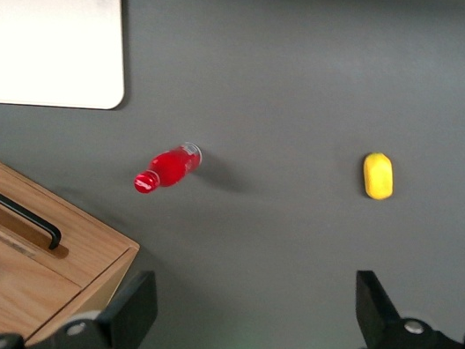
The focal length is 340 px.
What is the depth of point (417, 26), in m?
0.556
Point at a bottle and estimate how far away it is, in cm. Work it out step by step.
Position in the image: (166, 169)
Endpoints: (161, 153), (174, 184)
Size in the image = sqrt((174 - 161)^2 + (184 - 153)^2) = 34 px
Actual size ≈ 5.1 cm
Distance = focal length * actual size / size in the image = 340 * 5.1 / 34 = 51.0 cm
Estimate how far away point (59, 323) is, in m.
0.433
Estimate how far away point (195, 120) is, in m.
0.610
